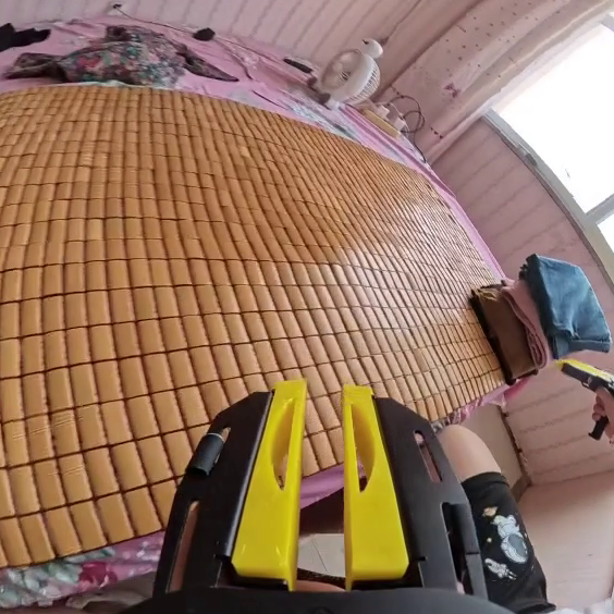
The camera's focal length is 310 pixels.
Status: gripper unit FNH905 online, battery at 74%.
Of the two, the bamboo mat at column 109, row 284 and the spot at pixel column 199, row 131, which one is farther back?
The spot at pixel column 199, row 131
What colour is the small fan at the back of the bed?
White
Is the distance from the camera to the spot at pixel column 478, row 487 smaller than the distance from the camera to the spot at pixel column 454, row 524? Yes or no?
No
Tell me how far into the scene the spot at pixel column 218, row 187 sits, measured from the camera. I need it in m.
0.512 metres
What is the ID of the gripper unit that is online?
FNH905
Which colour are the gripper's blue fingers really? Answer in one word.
Yellow
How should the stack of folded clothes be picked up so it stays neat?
Support it from underneath, keeping it level
